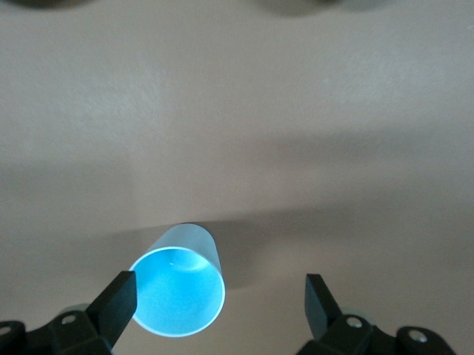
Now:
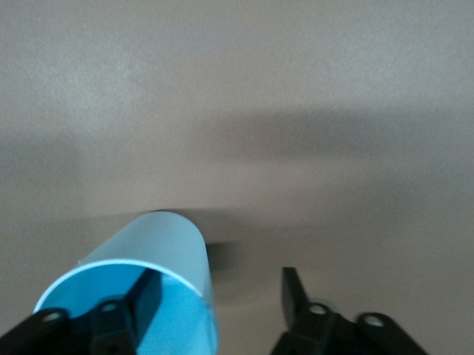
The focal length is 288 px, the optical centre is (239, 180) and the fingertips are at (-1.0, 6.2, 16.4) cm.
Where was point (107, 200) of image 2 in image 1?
[149, 213]
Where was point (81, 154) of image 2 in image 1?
[134, 174]
